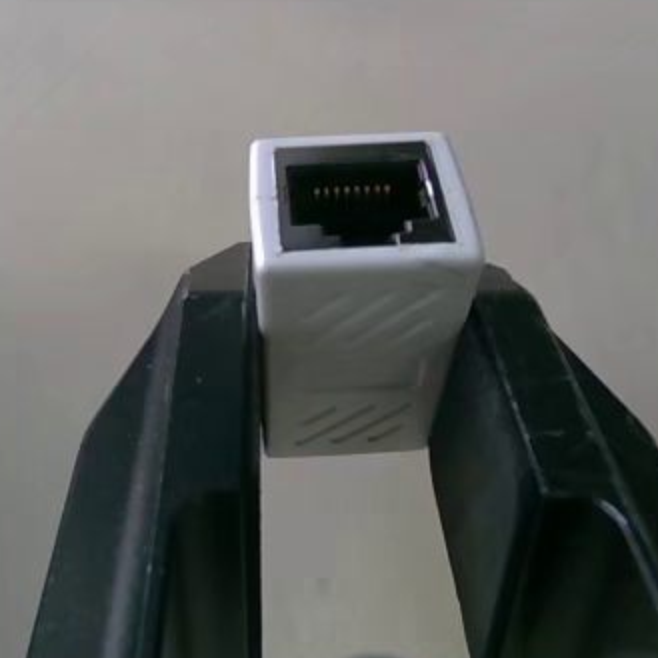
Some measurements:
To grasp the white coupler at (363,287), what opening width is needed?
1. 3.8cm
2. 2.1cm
2
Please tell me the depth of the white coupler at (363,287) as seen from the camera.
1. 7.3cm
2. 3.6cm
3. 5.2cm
1
